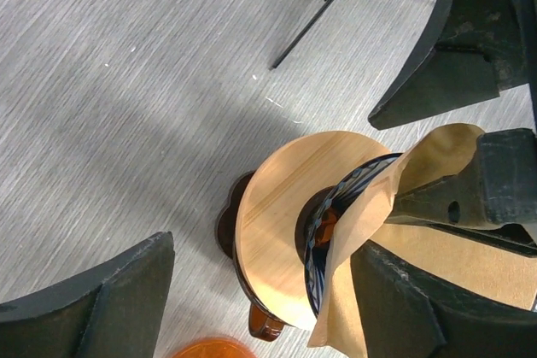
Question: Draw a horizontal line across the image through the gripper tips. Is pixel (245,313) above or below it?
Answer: Below

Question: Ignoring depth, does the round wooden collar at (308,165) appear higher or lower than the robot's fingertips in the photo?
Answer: Higher

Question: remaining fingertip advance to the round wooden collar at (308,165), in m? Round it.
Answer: 0.07 m

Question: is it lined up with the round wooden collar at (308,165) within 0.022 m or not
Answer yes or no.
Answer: No

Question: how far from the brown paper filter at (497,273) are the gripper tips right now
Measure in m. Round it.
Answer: 0.12 m

